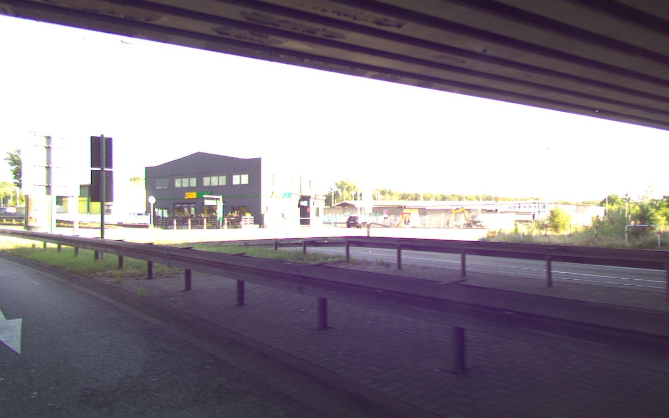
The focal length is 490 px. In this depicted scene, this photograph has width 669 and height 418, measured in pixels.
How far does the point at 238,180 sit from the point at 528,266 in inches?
1689

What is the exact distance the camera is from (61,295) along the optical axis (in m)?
9.43

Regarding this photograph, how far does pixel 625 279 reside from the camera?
1125 centimetres

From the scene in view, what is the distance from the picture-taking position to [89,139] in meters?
14.2

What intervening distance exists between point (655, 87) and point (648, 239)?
13.0m

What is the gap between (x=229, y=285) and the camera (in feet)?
30.2

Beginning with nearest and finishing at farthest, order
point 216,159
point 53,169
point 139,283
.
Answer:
point 139,283, point 53,169, point 216,159

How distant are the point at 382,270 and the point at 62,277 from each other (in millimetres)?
7388

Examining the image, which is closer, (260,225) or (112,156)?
(112,156)

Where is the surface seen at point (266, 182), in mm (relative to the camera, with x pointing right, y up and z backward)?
(-7160, 2774, -53106)

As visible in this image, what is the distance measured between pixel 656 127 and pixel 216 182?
45035mm

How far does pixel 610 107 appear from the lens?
51.3 ft

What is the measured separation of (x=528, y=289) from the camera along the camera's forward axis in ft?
27.4

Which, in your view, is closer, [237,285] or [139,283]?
[237,285]

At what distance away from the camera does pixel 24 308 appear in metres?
8.05

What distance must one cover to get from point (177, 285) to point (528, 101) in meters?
11.6

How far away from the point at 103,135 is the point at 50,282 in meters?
4.95

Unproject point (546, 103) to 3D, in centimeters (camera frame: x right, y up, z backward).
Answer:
(675, 328, -1512)

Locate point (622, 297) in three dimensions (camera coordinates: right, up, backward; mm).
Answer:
(4572, -1364, -7450)

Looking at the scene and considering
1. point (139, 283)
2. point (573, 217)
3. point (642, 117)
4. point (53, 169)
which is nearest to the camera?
point (139, 283)

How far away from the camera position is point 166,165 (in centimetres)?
5951

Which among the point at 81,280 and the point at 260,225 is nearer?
the point at 81,280

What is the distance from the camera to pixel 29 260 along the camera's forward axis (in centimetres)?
1527
